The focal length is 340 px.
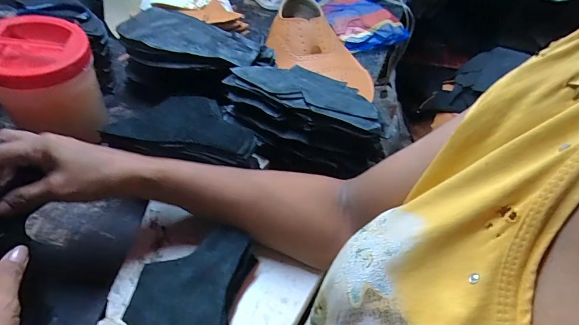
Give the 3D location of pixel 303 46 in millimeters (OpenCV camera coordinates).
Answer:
(26, -223, 660)

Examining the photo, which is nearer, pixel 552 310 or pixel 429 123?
pixel 552 310

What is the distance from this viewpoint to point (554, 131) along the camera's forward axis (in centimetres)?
17.8

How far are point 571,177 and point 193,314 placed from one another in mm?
273

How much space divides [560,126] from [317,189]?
0.696ft

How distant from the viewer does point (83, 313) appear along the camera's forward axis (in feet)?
1.079

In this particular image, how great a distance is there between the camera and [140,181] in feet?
1.034

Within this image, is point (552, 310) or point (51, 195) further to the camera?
point (51, 195)

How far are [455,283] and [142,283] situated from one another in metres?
0.249

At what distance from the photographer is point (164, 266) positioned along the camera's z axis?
1.021ft

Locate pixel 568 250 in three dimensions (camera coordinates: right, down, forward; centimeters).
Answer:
(12.4, 3.9, 15.3)

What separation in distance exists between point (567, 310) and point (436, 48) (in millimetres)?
1685

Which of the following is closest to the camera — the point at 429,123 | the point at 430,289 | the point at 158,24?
the point at 430,289

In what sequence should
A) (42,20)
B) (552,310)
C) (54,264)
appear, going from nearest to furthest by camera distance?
(552,310) < (54,264) < (42,20)

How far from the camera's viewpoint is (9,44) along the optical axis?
0.410 metres

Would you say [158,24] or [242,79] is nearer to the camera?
[242,79]

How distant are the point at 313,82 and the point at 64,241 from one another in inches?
13.89

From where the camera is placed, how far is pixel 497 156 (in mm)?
193

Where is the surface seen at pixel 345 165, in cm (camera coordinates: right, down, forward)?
(6.8, 0.4, 42.0)

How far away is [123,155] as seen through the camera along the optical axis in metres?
0.324

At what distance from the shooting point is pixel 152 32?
1.695 feet

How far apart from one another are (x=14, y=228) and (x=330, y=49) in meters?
0.568

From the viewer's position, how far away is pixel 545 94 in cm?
19.2
